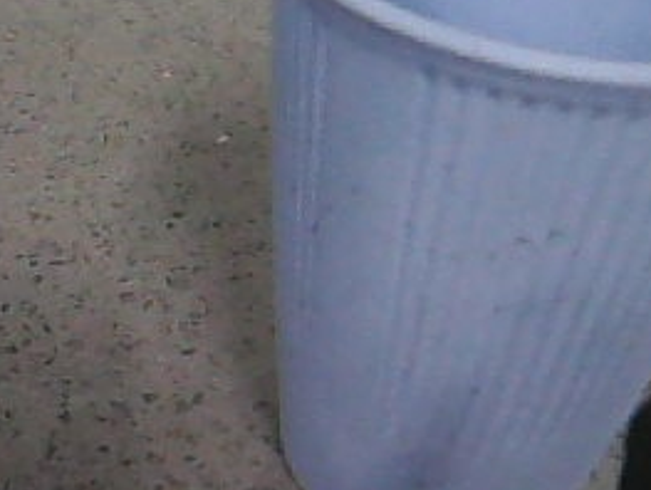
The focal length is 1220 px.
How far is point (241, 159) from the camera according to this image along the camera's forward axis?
0.306 metres

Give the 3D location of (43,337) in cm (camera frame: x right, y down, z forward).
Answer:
(-5.7, 1.9, 24.5)

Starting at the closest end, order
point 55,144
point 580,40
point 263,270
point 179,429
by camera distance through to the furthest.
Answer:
point 580,40 < point 179,429 < point 263,270 < point 55,144

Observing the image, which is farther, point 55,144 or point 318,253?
point 55,144

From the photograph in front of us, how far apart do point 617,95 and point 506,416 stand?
6.0 centimetres

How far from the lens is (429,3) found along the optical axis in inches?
8.39

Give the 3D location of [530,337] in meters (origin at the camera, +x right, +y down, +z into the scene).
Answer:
(0.028, 0.013, 0.173)

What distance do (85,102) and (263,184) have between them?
0.057 meters

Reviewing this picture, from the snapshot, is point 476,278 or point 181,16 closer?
point 476,278

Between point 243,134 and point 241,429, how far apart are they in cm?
10.4

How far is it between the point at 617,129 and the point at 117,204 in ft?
0.525

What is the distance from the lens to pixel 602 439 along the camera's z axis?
0.201 metres

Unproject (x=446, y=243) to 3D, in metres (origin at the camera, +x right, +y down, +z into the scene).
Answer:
(0.016, 0.000, 0.164)

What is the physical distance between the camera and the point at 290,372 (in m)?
0.209

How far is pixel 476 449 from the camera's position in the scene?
192 millimetres

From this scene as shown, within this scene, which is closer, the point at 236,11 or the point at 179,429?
the point at 179,429

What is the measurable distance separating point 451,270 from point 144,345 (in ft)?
0.324

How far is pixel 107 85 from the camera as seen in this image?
32.5cm

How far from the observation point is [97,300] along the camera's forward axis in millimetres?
256

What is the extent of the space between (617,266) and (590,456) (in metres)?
0.051

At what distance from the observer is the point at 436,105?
150 millimetres

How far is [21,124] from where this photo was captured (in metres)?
0.304

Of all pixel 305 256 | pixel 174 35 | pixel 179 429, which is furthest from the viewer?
pixel 174 35
